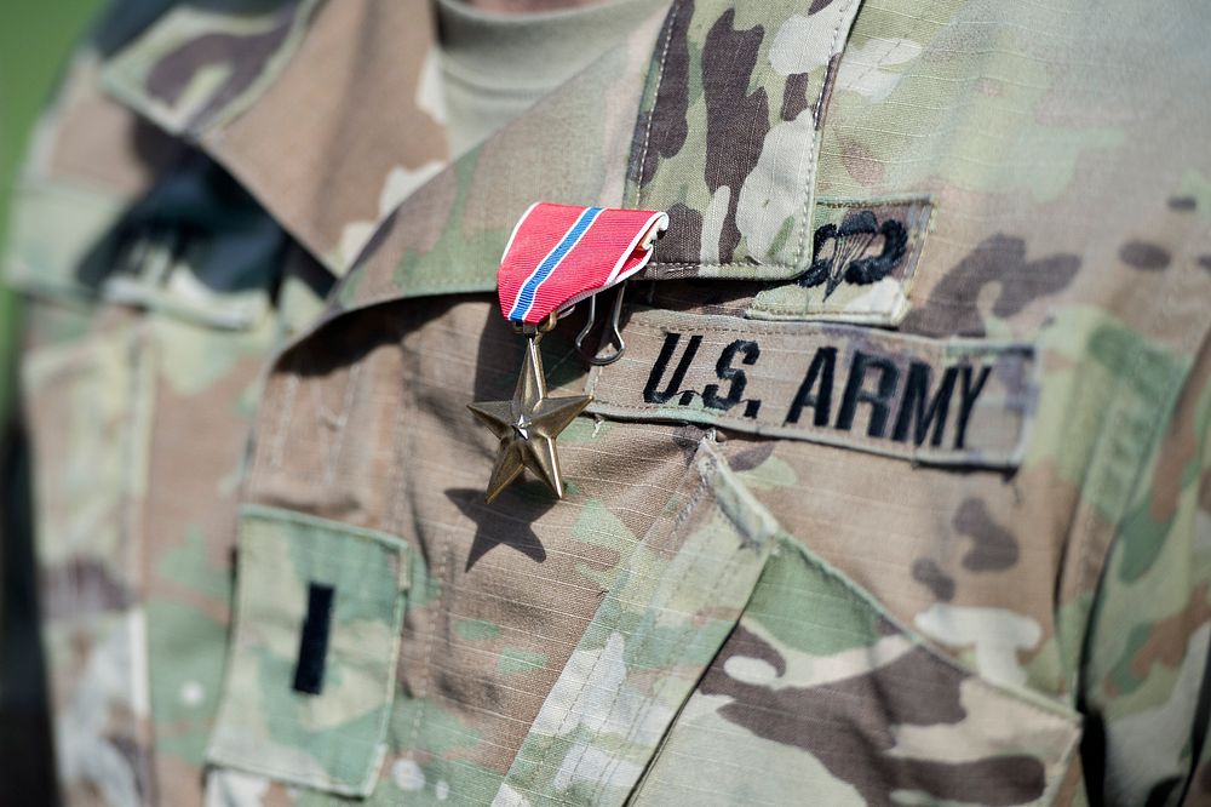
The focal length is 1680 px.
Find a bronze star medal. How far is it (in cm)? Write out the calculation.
Position in the image: (535, 307)
Endpoints: (494, 498), (591, 207)
Size in pixels = sqrt((591 - 494)**2 + (498 - 207)**2) = 307 px
Physical size ~ 7.2 cm
Depth = focal length * physical size / size in pixels = 1680 * 7.2 / 307 = 39.4 cm
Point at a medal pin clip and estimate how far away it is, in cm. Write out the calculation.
Position in the image: (607, 331)
Endpoints: (595, 366), (623, 281)
Size in pixels = sqrt((623 - 595)**2 + (366 - 281)**2) = 89 px
Physical size ~ 2.1 cm
Depth = focal length * physical size / size in pixels = 1680 * 2.1 / 89 = 39.6 cm
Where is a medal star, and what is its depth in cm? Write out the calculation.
Position in the image: (528, 427)
Endpoints: (489, 502), (537, 341)
Size in pixels = sqrt((537 - 489)**2 + (502 - 341)**2) = 168 px
Physical size ~ 3.9 cm
Depth = focal length * physical size / size in pixels = 1680 * 3.9 / 168 = 39.0 cm
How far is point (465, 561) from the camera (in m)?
0.416
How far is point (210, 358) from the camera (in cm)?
52.2
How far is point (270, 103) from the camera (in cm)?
49.6
